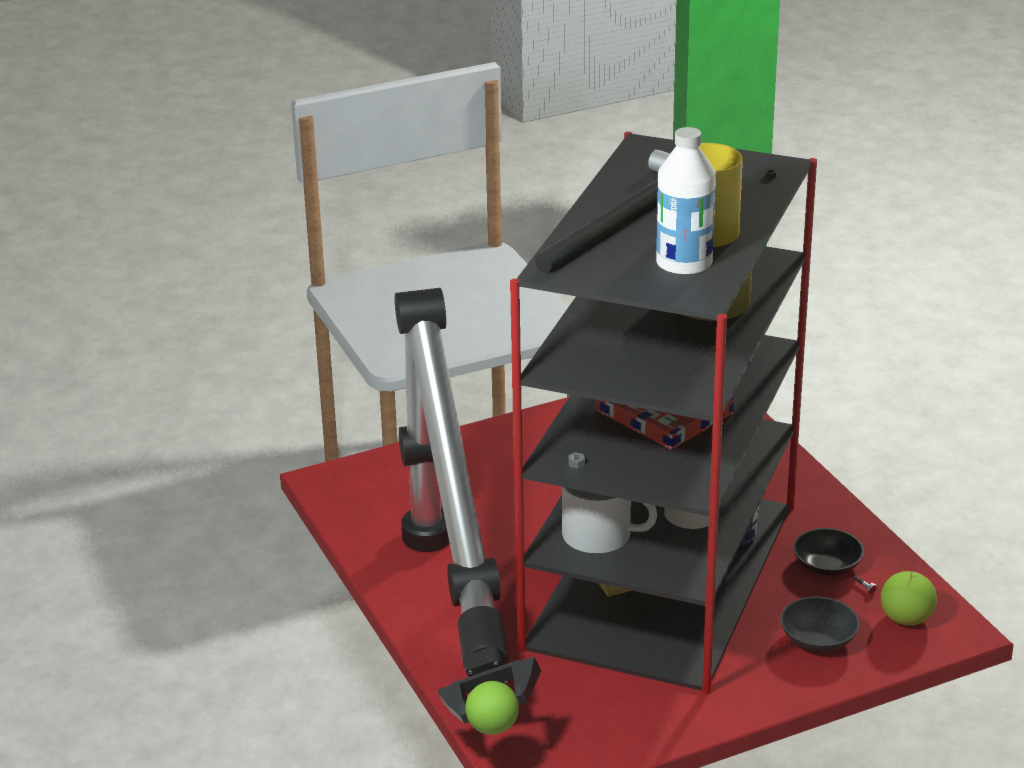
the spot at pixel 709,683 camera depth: 265 centimeters
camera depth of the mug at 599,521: 265 centimeters
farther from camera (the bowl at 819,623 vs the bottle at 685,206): the bowl
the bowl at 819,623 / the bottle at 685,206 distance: 67 centimeters
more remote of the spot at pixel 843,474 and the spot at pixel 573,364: the spot at pixel 843,474
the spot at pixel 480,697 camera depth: 247 centimeters
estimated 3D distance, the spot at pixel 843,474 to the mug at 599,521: 176 centimeters
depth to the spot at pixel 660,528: 272 centimeters
